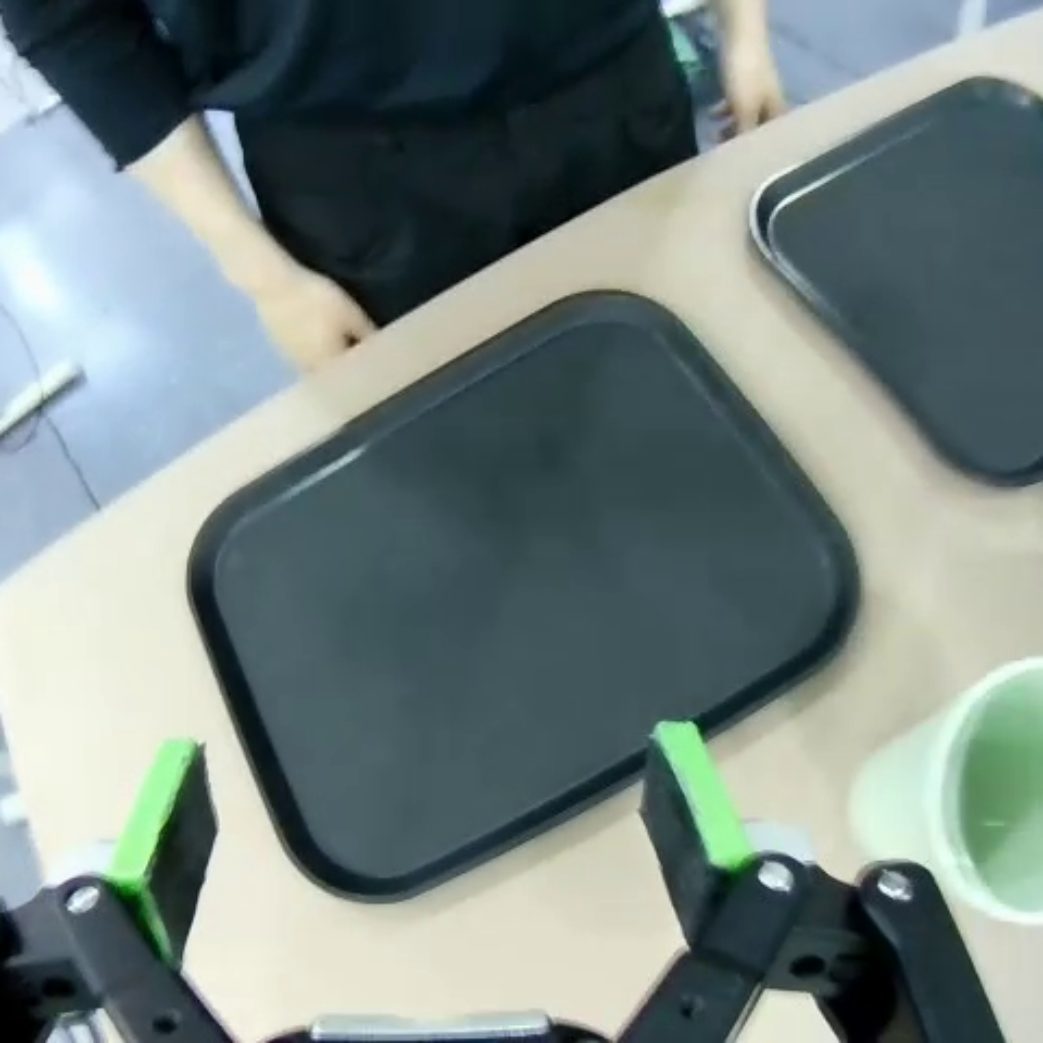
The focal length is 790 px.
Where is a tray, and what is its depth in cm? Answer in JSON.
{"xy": [563, 548], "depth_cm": 42.6}
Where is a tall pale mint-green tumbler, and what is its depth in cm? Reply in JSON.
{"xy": [983, 761], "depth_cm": 28.3}
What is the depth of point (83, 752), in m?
0.47
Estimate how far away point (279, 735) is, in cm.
43.5
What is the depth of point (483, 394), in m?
0.47
